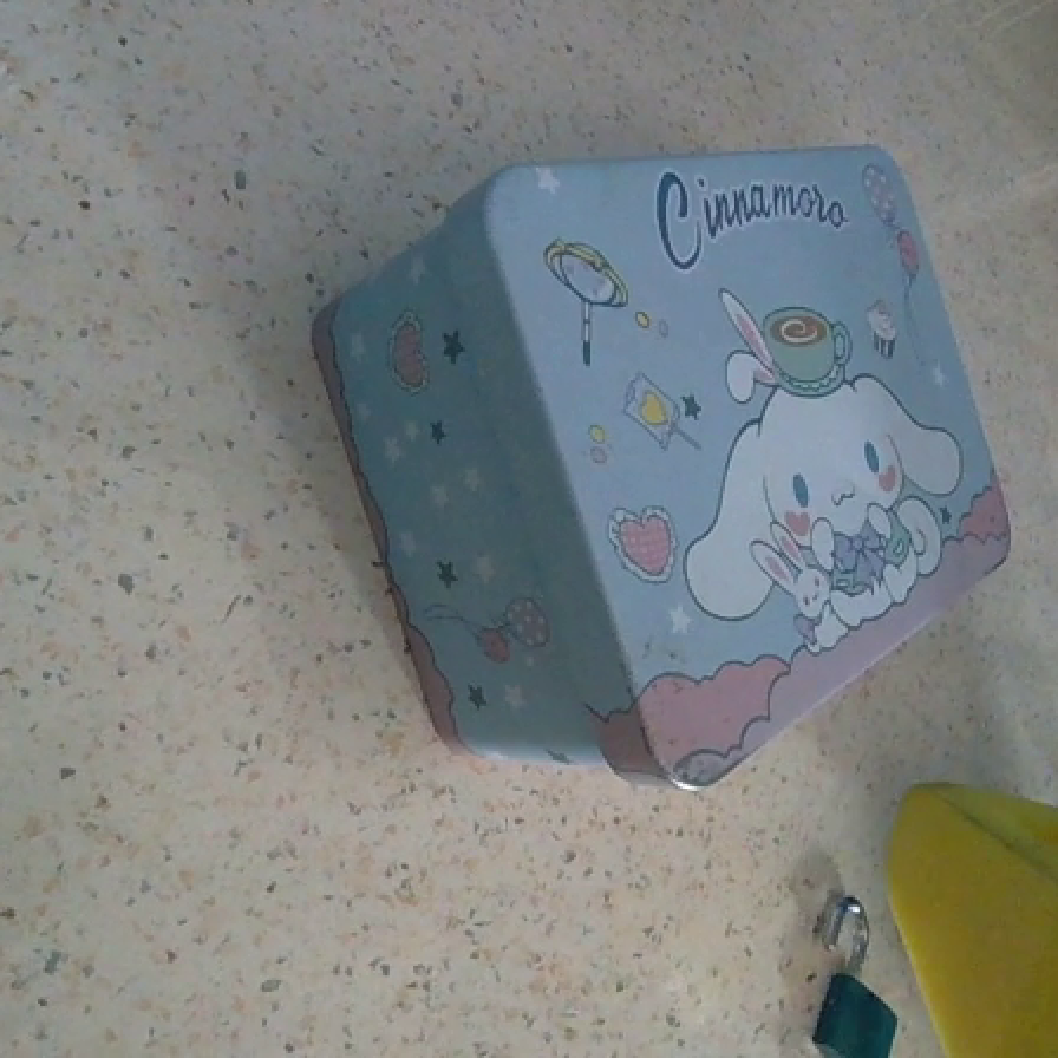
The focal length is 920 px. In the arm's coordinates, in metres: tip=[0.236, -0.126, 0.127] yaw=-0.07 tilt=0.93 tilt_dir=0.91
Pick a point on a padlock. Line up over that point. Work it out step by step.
Padlock: pixel (858, 1023)
Where the gripper would land: (91, 774)
Gap right in the image ≈ 0.247 m
Gap up in the image ≈ -0.083 m
Image right, in the arm's axes = (cos(yaw), sin(yaw)) = (cos(-0.07), sin(-0.07)) = (0.998, -0.070)
Image up, in the arm's axes = (-sin(yaw), cos(yaw)) = (0.070, 0.998)
Move = gap right × image right + gap up × image up = 0.247 × (0.998, -0.070) + (-0.083) × (0.070, 0.998) = (0.241, -0.100) m
Target = tip + move = (0.236, -0.126) + (0.241, -0.100) = (0.477, -0.226) m
Length of the move = √(0.241² + (-0.100)²) = 0.261 m
Lined up before moving (within 0.02 m)? 0.261 ≥ 0.02, so no
